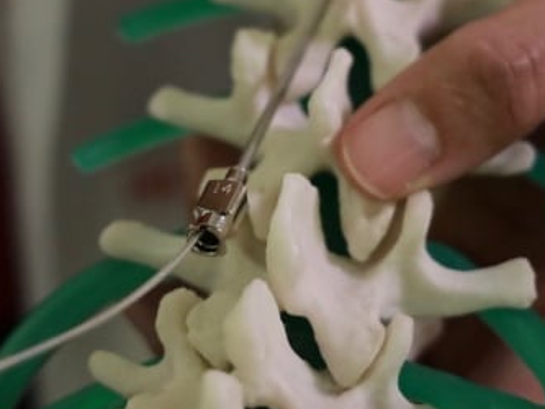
1. Find the depth of the metal clip. Give it in cm. Number only.
35.4
2. How much distance separates the camera from pixel x=290, y=94 (cm)? Number only.
39.6
3. For this image, determine the depth of pixel x=524, y=216. Give it in cm. Number only.
47.1
4. Now find how far the metal clip seen at x=218, y=211 is from pixel x=508, y=224. Give it in cm. Number only.
13.4
5. Where along the depth axis is pixel x=508, y=224, counting from the camera (cm)? Number only.
46.5
6. From where this photo was taken, how far away is pixel x=257, y=56 (cm)? Number only.
40.1
